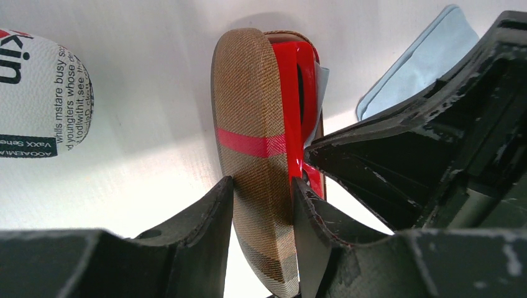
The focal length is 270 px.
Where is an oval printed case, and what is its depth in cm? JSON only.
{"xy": [43, 93], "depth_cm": 12.0}
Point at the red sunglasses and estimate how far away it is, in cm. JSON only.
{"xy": [295, 87], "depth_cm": 15.8}
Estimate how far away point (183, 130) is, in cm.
18.0
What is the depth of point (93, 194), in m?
0.171
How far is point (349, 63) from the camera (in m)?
0.210
